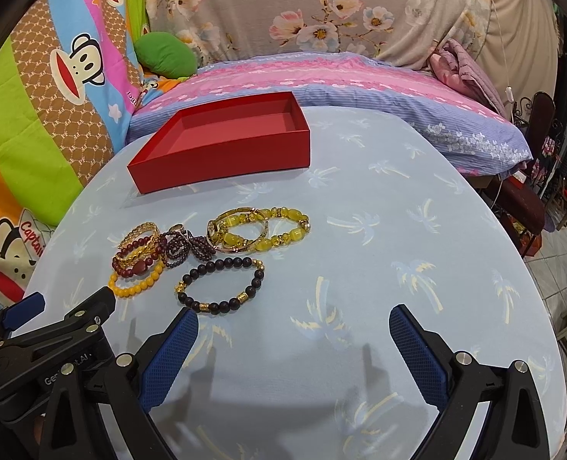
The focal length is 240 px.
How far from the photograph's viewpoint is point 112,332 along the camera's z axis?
15.5cm

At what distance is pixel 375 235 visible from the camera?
8.18 inches

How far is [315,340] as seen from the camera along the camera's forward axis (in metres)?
0.148

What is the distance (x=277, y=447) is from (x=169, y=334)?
3.88 inches

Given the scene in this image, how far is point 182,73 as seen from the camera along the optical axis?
0.818m

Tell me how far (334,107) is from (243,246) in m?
0.419

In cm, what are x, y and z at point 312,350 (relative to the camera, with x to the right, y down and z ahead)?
(1.9, 8.0, 14.3)

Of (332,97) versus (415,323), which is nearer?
(415,323)

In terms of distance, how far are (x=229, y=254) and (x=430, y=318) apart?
17.6cm

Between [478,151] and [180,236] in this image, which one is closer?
[180,236]

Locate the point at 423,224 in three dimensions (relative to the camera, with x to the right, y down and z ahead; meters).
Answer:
(0.142, -0.008, 0.212)

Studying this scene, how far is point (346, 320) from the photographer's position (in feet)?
0.512

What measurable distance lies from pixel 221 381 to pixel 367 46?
145.7cm

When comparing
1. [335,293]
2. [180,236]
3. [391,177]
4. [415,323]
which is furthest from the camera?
[391,177]

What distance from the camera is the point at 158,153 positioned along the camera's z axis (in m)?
0.343

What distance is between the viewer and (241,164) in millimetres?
279

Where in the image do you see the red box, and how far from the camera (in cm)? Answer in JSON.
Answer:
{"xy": [224, 143], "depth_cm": 25.5}

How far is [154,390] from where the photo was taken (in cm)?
6.1
